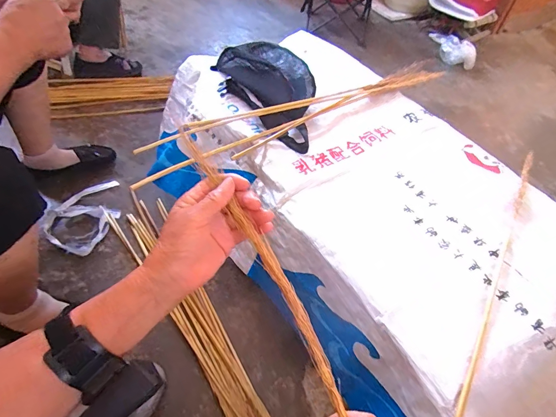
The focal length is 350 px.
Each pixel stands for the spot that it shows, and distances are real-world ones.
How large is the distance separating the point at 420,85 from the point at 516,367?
4.008 feet

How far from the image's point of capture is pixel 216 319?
31.15 inches

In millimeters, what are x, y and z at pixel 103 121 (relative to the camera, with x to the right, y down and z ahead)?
(-586, -292, 1175)

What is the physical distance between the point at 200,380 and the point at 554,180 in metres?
1.240

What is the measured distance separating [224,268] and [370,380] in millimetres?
455

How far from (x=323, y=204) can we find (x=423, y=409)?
0.340 m

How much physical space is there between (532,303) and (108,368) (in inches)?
22.84

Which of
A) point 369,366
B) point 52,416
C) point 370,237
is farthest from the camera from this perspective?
point 370,237

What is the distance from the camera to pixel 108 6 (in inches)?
48.27

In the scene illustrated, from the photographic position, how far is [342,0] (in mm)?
1539

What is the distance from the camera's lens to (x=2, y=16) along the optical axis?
1.631 feet

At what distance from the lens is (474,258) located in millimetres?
580

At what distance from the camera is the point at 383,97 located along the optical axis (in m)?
0.849

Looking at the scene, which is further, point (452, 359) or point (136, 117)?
point (136, 117)

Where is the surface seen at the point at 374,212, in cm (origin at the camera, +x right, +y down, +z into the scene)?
(17.5, 0.6, 63.5)

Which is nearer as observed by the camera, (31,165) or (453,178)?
(453,178)

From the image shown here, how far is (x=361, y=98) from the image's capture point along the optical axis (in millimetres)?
837

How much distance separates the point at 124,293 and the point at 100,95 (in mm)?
1165

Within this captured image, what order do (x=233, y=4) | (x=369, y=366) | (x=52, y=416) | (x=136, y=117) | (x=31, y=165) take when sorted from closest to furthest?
(x=52, y=416), (x=369, y=366), (x=31, y=165), (x=136, y=117), (x=233, y=4)

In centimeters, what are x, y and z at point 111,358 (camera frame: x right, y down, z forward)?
(-14.0, 12.6, 29.5)

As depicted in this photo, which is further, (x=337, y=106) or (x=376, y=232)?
(x=337, y=106)

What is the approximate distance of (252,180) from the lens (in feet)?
2.346

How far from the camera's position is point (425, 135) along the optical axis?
765mm
